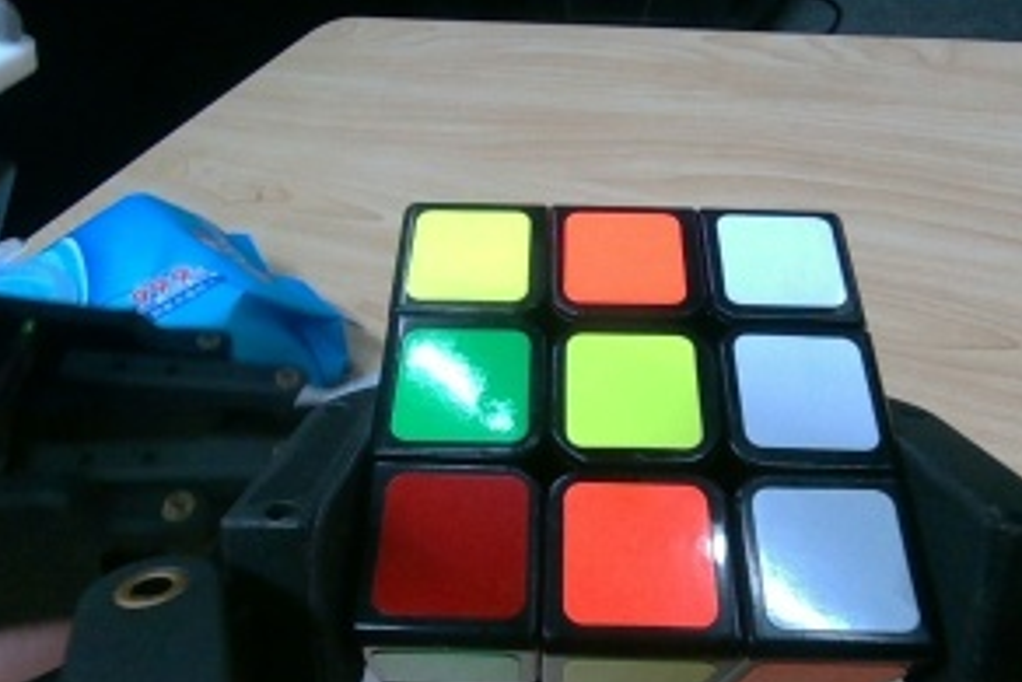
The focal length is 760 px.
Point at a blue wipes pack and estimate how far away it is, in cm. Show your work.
Location: (173, 267)
Edges: (56, 240), (349, 322)
Apparent size = sqrt((349 - 56)^2 + (322 - 240)^2) = 304 px
Real size ≈ 11.3 cm
Distance from the camera = focal length * real size / apparent size = 760 * 11.3 / 304 = 28.2 cm
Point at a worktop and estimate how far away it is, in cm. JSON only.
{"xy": [932, 162], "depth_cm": 30.0}
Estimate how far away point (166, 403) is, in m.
0.156
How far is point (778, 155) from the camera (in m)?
0.329
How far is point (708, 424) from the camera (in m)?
0.085
